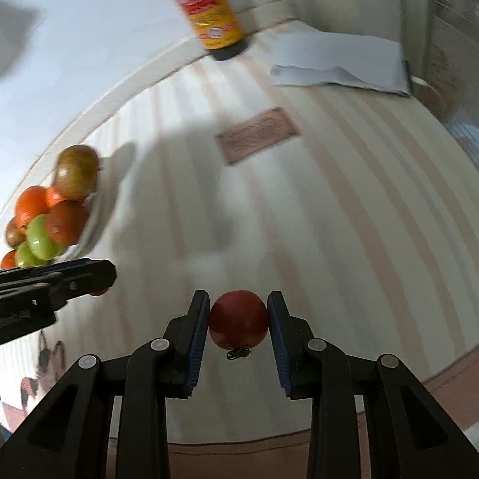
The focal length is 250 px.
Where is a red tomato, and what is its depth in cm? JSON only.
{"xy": [238, 318], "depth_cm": 10.4}
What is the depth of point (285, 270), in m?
0.171
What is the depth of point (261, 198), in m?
0.196
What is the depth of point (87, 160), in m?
0.215
